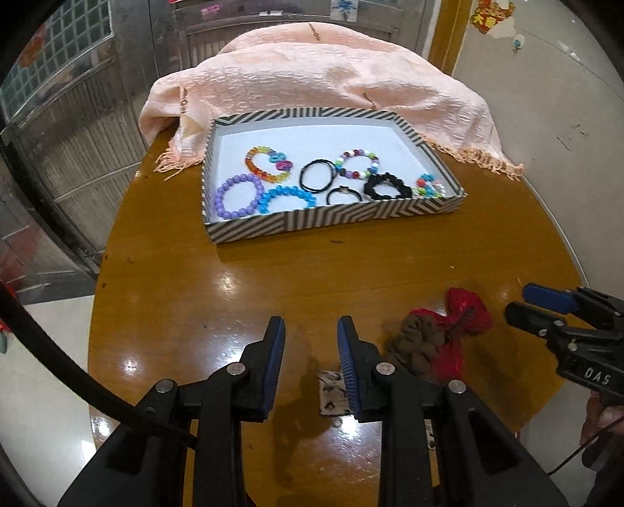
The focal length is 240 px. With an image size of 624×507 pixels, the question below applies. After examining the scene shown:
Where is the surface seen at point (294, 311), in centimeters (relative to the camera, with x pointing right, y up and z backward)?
(-1.6, -4.5, -21.5)

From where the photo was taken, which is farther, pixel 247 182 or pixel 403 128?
pixel 403 128

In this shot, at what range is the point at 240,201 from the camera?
0.273 metres

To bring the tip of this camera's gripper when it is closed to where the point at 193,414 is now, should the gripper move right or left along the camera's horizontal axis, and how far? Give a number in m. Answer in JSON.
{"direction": "left", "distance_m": 0.042}

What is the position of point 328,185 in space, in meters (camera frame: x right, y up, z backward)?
(0.020, 0.097, -0.293)

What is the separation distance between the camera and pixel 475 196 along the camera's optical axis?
334mm

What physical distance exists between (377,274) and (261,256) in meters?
0.121

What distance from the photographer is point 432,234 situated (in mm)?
276

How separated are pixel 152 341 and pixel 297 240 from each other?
0.606 ft

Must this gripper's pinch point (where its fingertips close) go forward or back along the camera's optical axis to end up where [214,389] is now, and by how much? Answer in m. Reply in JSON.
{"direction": "back", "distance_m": 0.065}

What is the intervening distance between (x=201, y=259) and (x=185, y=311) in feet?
0.191

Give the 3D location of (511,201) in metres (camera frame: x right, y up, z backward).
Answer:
(0.401, 0.121, -0.348)

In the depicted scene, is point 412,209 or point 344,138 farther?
point 344,138

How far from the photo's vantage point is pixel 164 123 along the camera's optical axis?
367mm

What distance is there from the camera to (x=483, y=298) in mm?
234

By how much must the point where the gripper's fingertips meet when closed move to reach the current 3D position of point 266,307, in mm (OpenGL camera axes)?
(-42, -7, -84)

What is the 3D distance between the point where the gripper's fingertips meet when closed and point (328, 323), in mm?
85

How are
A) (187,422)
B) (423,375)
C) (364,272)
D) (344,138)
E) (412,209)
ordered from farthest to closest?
(344,138) → (412,209) → (364,272) → (423,375) → (187,422)

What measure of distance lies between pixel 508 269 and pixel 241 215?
0.367 meters

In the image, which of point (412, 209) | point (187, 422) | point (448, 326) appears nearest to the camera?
point (187, 422)

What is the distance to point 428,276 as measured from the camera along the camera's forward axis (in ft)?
0.801

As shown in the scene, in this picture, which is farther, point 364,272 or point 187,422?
point 364,272

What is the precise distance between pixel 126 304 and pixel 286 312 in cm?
17.8

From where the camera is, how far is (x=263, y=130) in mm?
352

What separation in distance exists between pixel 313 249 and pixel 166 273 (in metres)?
0.162

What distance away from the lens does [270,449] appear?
15.0 cm

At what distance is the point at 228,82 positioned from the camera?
0.992 ft
